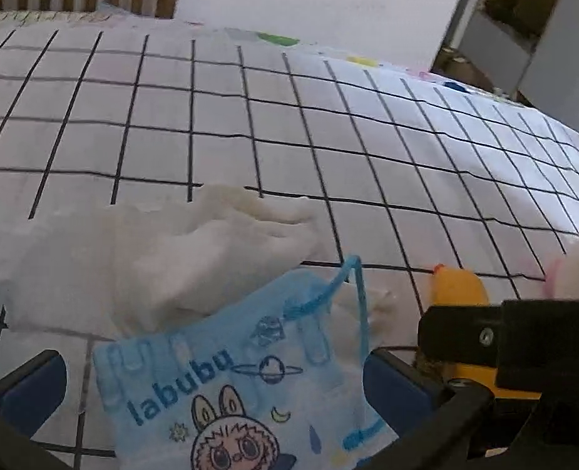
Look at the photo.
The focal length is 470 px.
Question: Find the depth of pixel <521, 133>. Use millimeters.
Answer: approx. 426 millimeters

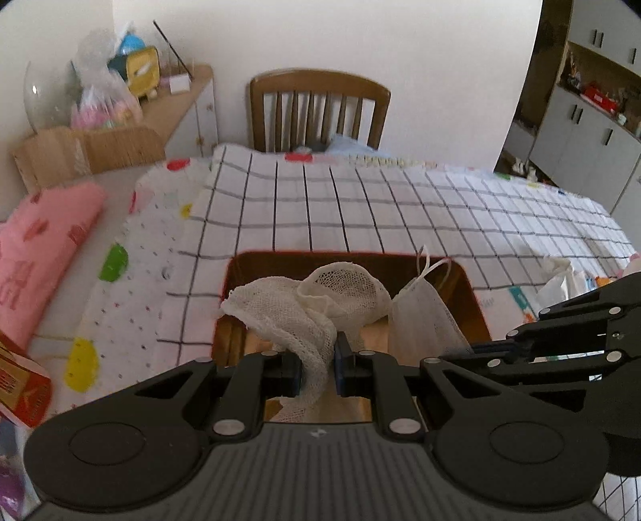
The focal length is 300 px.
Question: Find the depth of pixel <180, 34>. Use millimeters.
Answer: approx. 683 millimeters

